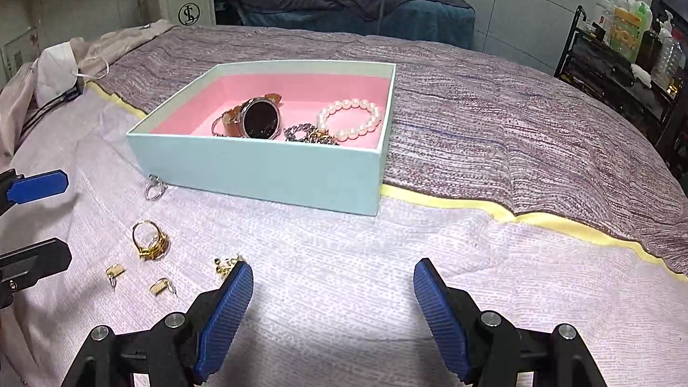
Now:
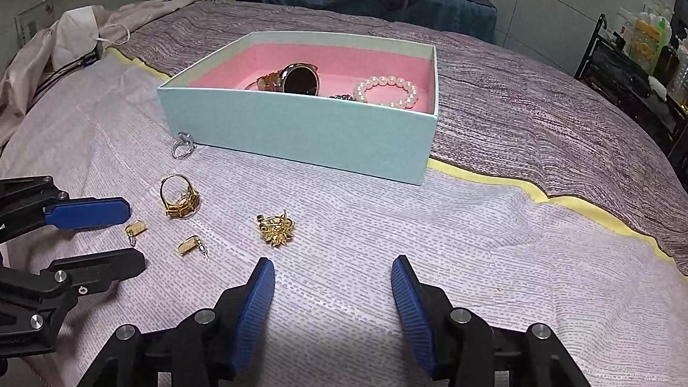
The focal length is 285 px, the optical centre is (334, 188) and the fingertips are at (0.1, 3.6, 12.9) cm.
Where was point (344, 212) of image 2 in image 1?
[298, 249]
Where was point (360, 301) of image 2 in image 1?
[308, 337]
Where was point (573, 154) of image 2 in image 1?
[548, 161]
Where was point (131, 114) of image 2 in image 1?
[109, 155]
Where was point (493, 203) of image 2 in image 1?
[450, 230]
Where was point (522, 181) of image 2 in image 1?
[485, 202]
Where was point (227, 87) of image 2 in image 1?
[190, 129]
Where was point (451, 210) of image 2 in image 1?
[405, 240]
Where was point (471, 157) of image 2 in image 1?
[432, 180]
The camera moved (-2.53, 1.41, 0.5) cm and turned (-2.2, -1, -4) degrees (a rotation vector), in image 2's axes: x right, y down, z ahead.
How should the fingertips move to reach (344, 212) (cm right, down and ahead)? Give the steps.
Match in image 1: (298, 249)
Lens distortion: small
With the camera's turn undone = (298, 249) rotated by (2.2, 1, 4) degrees = (300, 235)
Shift in x = 300 - 344 = -44 px
Pixels from centre = 300 - 334 = -34 px
Depth = (focal length × move right - pixels from centre × move ahead) / shift = (285 × (-2.53) - (-34) × 0.5) / (-44) = (-721.05 - (-17)) / (-44) = -704.05 / (-44) = 16.0 cm
Right of the camera = (x - centre x) × depth / focal length = (344 - 334) × 16.0 / 285 = 0.6 cm
Down from the camera = (y - centre y) × depth / focal length = (212 - 188) × 16.0 / 285 = 1.3 cm
Offset = (right, down, depth) - fingertips = (0.6, 1.3, 16.0) - (0.1, 3.6, 12.9) = (0.5, -2.3, 3.1) cm
Is that point where the fingertips would close? no
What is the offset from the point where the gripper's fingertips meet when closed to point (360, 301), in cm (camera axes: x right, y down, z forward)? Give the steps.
Match in image 1: (308, 337)
Lens distortion: too large to triangulate
Depth ≈ 11.6 cm
Right of the camera ≈ 1.1 cm
Down from the camera ≈ 4.9 cm
Offset = (right, down, depth) - fingertips = (1.1, 4.9, 11.6) - (0.1, 3.6, 12.9) = (1.0, 1.3, -1.3) cm
Is that point where the fingertips would close? yes
